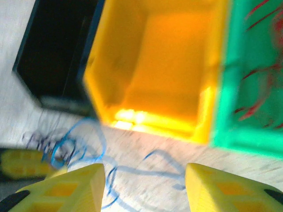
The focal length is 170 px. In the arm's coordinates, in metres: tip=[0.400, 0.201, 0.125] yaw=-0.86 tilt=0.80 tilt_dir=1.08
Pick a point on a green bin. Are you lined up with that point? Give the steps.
Green bin: at (220, 114)
Spot straight below the gripper: (179, 164)
Gap right in the image ≈ 0.044 m
Gap up in the image ≈ 0.039 m
Image right, in the arm's axes = (cos(yaw), sin(yaw)) = (cos(-0.86), sin(-0.86)) = (0.652, -0.758)
Image up, in the arm's axes = (-sin(yaw), cos(yaw)) = (0.758, 0.652)
Move = gap right · image right + gap up · image up = 0.044 · (0.652, -0.758) + 0.039 · (0.758, 0.652) = (0.058, -0.008) m
Target = tip + move = (0.400, 0.201) + (0.058, -0.008) = (0.458, 0.193) m
Length of the move = √(0.058² + (-0.008)²) = 0.059 m
Lined up (within 0.02 m)? 0.059 ≥ 0.02, so no
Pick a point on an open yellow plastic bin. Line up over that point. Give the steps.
Open yellow plastic bin: at (124, 58)
Spot straight below the gripper: (179, 164)
Gap right in the image ≈ -0.053 m
Gap up in the image ≈ 0.124 m
Image right, in the arm's axes = (cos(yaw), sin(yaw)) = (cos(-0.86), sin(-0.86)) = (0.652, -0.758)
Image up, in the arm's axes = (-sin(yaw), cos(yaw)) = (0.758, 0.652)
Move = gap right · image right + gap up · image up = -0.053 · (0.652, -0.758) + 0.124 · (0.758, 0.652) = (0.059, 0.121) m
Target = tip + move = (0.400, 0.201) + (0.059, 0.121) = (0.459, 0.322) m
Length of the move = √(0.059² + 0.121²) = 0.135 m
Lined up before the move (within 0.02 m)? 0.135 ≥ 0.02, so no
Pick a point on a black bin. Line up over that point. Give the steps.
Black bin: at (53, 48)
Spot straight below the gripper: (179, 164)
Gap right in the image ≈ -0.169 m
Gap up in the image ≈ 0.164 m
Image right, in the arm's axes = (cos(yaw), sin(yaw)) = (cos(-0.86), sin(-0.86)) = (0.652, -0.758)
Image up, in the arm's axes = (-sin(yaw), cos(yaw)) = (0.758, 0.652)
Move = gap right · image right + gap up · image up = -0.169 · (0.652, -0.758) + 0.164 · (0.758, 0.652) = (0.014, 0.235) m
Target = tip + move = (0.400, 0.201) + (0.014, 0.235) = (0.414, 0.436) m
Length of the move = √(0.014² + 0.235²) = 0.235 m
Lined up before the move (within 0.02 m)? 0.235 ≥ 0.02, so no
